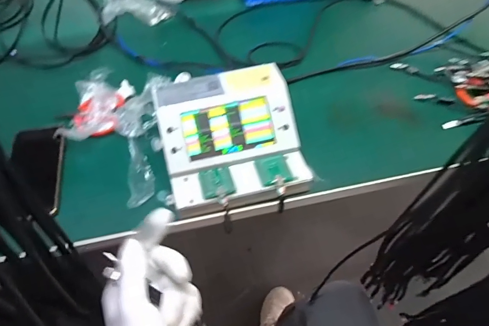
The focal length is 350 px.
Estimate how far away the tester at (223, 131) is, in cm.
45.3
